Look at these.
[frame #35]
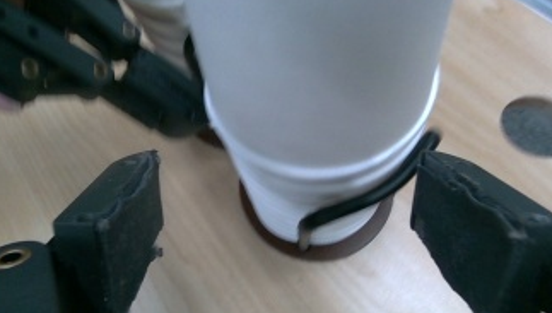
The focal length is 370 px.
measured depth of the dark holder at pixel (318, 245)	24 centimetres.
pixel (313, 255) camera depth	25 centimetres.
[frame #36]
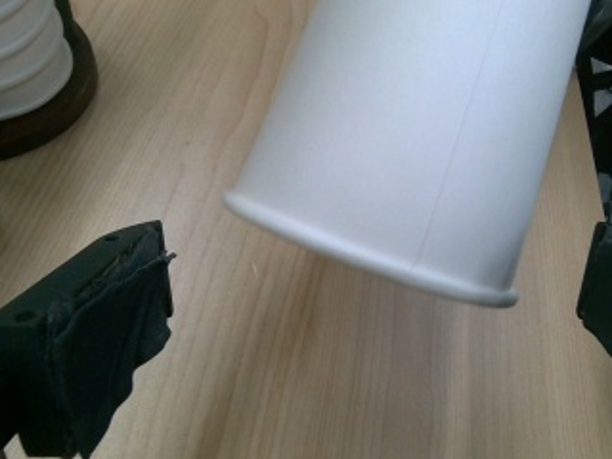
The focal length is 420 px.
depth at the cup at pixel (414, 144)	8 centimetres.
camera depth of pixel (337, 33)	8 centimetres.
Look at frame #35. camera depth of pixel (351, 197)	15 centimetres.
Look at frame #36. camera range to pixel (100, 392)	7 centimetres.
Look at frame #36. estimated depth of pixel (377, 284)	20 centimetres.
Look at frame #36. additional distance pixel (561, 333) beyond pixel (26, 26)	4 centimetres.
